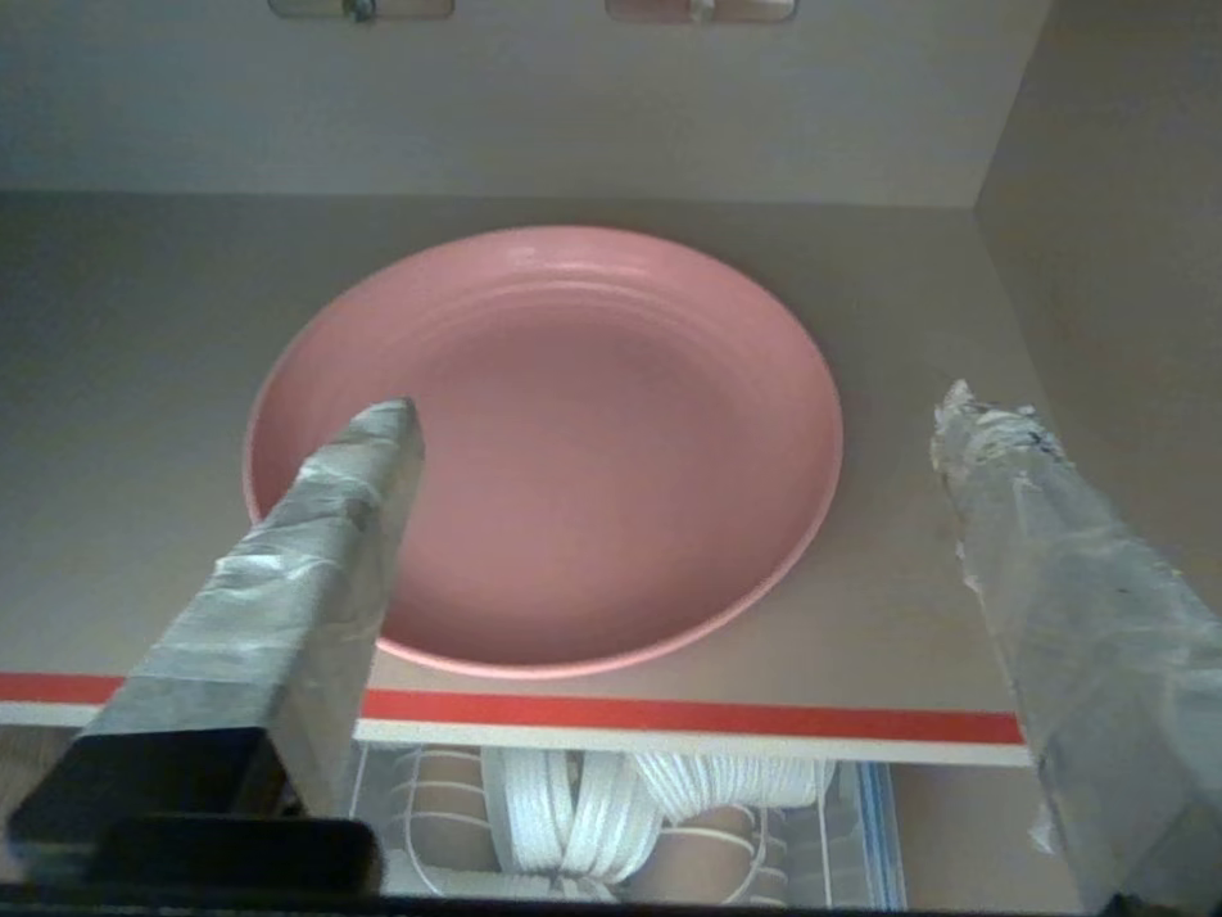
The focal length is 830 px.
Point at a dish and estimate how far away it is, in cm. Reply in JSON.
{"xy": [551, 436], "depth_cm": 31.7}
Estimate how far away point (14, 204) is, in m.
0.41
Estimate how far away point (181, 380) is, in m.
0.34
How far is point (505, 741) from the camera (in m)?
0.26
